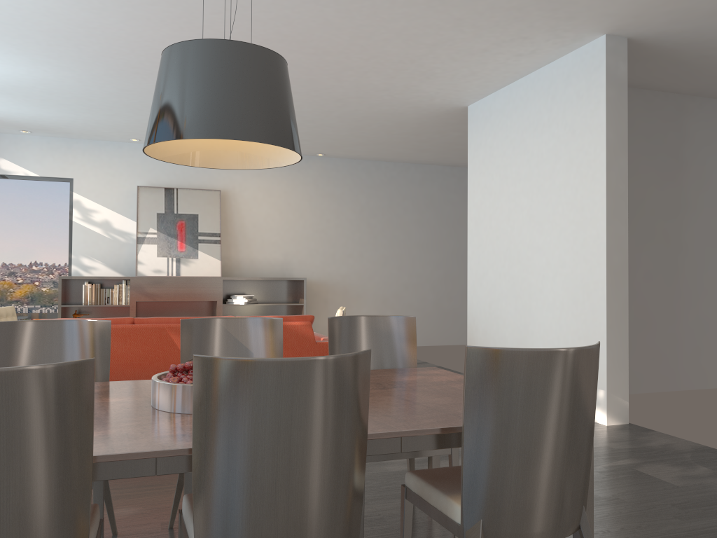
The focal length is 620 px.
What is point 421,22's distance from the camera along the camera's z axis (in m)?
4.81

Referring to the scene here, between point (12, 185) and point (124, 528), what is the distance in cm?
739

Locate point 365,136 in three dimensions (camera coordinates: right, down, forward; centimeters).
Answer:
(10, -178, 873)

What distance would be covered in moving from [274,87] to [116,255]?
7.73 meters

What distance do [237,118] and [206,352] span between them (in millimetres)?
1319

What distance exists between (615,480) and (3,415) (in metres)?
3.33

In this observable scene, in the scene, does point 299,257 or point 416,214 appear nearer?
point 299,257

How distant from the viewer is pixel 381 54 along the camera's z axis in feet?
18.1

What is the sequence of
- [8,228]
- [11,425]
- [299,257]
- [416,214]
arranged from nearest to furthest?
[11,425], [8,228], [299,257], [416,214]

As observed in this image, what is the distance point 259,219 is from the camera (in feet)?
32.2

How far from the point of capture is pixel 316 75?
6.09 m

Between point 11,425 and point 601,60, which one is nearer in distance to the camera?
point 11,425

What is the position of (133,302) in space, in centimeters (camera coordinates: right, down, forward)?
(-310, 53, 854)

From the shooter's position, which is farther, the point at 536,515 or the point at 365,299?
the point at 365,299

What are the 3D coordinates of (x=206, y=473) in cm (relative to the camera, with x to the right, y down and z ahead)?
(-38, 52, 154)

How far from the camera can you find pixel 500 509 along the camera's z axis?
1.79 meters

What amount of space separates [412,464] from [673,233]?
473 centimetres

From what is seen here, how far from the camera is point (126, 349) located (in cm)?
462

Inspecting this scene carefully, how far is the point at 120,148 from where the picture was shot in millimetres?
9162

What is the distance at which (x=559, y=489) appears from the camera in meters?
1.81

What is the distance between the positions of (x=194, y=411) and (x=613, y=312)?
4.23 meters

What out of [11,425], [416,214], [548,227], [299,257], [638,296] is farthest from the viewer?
[416,214]

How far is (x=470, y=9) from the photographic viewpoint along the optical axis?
4.58 m
